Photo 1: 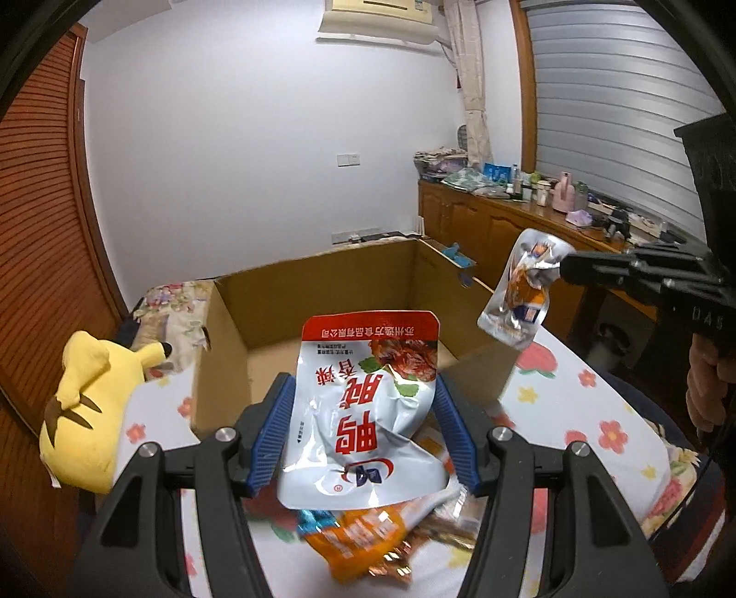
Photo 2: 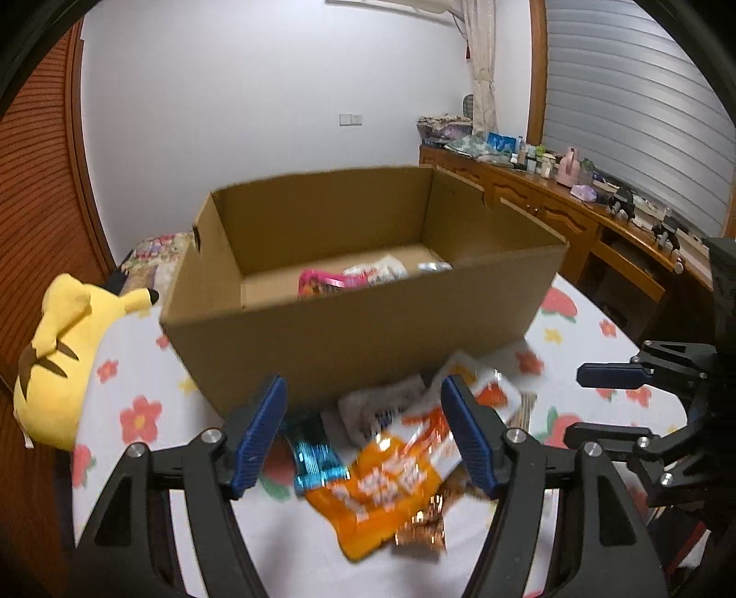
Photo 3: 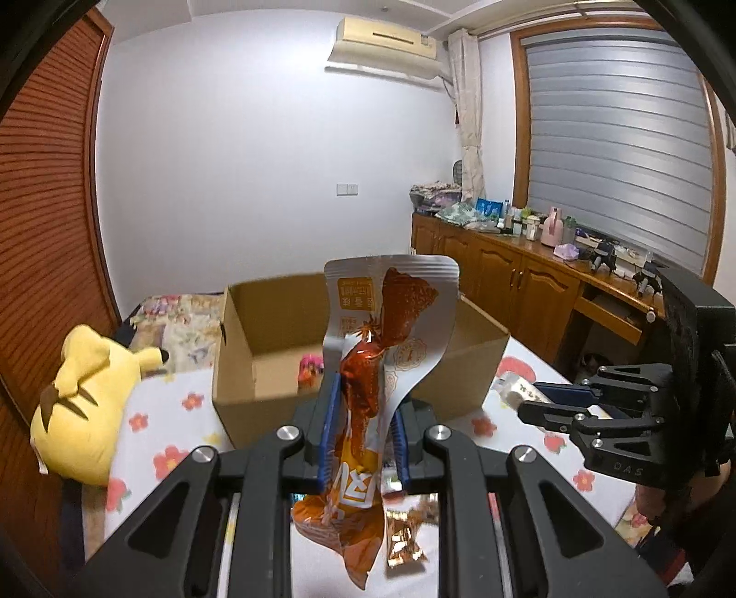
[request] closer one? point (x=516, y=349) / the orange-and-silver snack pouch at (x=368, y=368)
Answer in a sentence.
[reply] Of point (x=516, y=349) and the orange-and-silver snack pouch at (x=368, y=368), the camera is closer to the orange-and-silver snack pouch at (x=368, y=368).
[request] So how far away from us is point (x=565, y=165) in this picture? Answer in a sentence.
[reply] Relative to the camera, point (x=565, y=165) sits at a depth of 129.3 cm.
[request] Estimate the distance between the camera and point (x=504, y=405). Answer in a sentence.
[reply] Seen from the camera, point (x=504, y=405) lies at a depth of 34.3 cm.
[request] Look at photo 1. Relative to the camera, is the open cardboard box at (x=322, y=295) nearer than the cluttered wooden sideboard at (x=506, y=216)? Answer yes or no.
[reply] Yes
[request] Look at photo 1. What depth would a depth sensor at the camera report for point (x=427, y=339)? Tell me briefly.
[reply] The photo places point (x=427, y=339) at a depth of 11.5 cm.
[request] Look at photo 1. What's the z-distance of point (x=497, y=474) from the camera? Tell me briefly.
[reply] The depth at point (x=497, y=474) is 6.1 cm.
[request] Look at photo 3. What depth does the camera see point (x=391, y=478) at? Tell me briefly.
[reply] Point (x=391, y=478) lies at roughly 24.3 cm from the camera.
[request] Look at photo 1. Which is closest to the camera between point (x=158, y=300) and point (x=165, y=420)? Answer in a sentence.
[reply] When point (x=158, y=300) and point (x=165, y=420) are compared by distance to the camera, the closer is point (x=165, y=420).
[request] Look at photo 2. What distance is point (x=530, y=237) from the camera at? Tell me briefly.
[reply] Looking through the camera, point (x=530, y=237) is about 23.8 cm away.
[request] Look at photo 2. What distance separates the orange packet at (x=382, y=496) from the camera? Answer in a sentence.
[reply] The estimated depth of the orange packet at (x=382, y=496) from the camera is 14.4 cm.
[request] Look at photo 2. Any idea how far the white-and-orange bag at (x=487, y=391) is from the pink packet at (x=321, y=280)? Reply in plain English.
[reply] Straight-line distance, the white-and-orange bag at (x=487, y=391) to the pink packet at (x=321, y=280): 19.5 cm.
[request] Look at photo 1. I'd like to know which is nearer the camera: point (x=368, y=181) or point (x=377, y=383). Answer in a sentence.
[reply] Looking at point (x=368, y=181) and point (x=377, y=383), the camera sits closer to point (x=377, y=383).
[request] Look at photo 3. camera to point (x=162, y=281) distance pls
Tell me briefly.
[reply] The range from the camera to point (x=162, y=281) is 171.3 cm.
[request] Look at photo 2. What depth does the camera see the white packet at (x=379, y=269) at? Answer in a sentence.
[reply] The estimated depth of the white packet at (x=379, y=269) from the camera is 35.5 cm.
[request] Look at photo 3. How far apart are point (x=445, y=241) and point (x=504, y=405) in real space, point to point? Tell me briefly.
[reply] Going straight from point (x=445, y=241) to point (x=504, y=405) covers 175.6 cm.
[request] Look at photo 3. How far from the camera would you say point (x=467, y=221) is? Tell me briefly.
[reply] Point (x=467, y=221) lies at roughly 172.0 cm from the camera.
